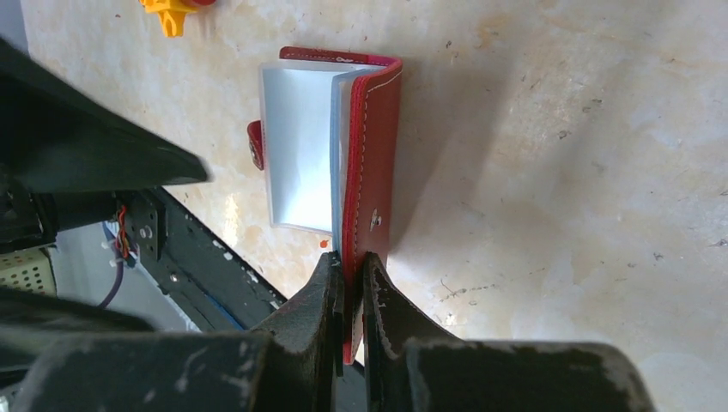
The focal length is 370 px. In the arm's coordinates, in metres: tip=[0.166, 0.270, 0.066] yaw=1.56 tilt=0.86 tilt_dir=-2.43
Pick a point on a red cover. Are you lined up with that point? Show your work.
Red cover: pixel (378, 86)
Where the gripper would land if lowered straight down: (420, 226)
Gap right in the image ≈ 0.014 m, after correcting for the viewing angle (in raw pixels, the point is left of the landing spot)
Gap up in the image ≈ 0.065 m
Image right, in the arm's axes = (cos(yaw), sin(yaw)) = (cos(1.56), sin(1.56)) = (0.011, 1.000)
Image up, in the arm's axes = (-sin(yaw), cos(yaw)) = (-1.000, 0.011)
Move = gap right * image right + gap up * image up = 0.014 * (0.011, 1.000) + 0.065 * (-1.000, 0.011) = (-0.065, 0.015) m
Goal = tip + move = (0.166, 0.270) + (-0.065, 0.015) = (0.101, 0.285) m
Length of the move = sqrt((-0.065)^2 + 0.015^2) = 0.067 m
Lined up (within 0.02 m)? 0.067 >= 0.02, so no
